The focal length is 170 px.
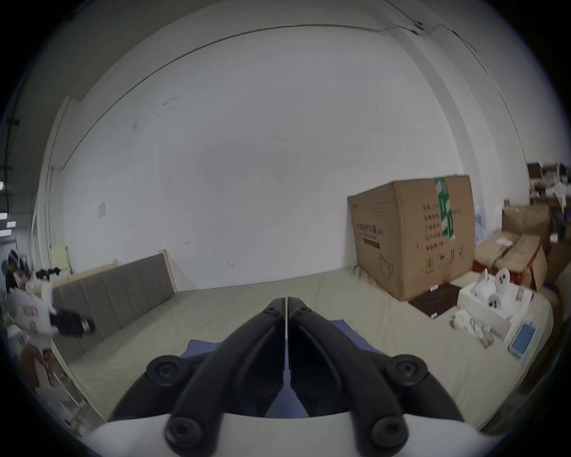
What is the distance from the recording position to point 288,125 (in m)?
1.125

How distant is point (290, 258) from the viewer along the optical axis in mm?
1190

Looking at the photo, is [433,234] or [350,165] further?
[350,165]

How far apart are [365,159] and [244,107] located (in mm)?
1036

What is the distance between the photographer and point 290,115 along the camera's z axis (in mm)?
1117

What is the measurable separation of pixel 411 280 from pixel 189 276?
149.1cm

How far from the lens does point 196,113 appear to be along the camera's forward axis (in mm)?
1150

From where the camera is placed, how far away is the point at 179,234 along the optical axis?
122.0cm

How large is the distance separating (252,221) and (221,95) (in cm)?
117.5

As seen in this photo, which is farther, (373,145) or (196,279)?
(196,279)

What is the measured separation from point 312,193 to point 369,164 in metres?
0.501

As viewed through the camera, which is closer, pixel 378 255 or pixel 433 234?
pixel 433 234

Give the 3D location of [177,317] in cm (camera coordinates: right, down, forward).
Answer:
(-61.5, 50.8, 75.7)

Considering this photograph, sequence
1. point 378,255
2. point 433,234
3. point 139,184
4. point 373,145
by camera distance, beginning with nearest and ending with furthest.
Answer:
point 433,234
point 378,255
point 373,145
point 139,184

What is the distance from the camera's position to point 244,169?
1.165 meters

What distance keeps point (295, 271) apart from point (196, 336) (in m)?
0.784

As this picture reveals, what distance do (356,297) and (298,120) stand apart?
1.224 meters

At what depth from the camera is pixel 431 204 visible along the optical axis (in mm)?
522

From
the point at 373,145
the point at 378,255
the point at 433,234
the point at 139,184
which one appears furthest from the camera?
the point at 139,184

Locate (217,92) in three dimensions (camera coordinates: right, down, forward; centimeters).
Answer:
(-61.3, -122.9, 113.0)

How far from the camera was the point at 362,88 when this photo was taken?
1.046m

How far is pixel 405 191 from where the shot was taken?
0.532 m

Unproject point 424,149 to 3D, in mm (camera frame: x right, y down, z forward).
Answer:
(1218, -694, 1064)
